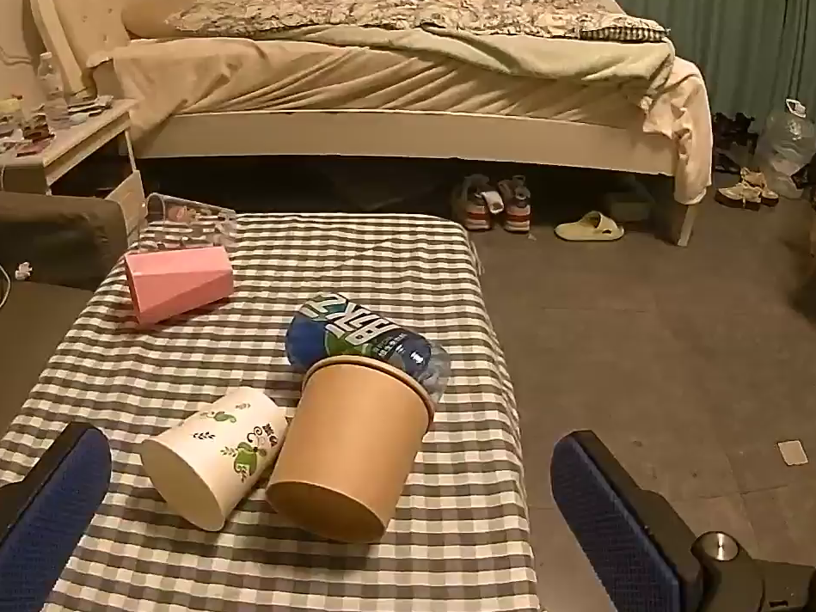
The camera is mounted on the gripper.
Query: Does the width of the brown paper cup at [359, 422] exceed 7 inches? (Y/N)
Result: N
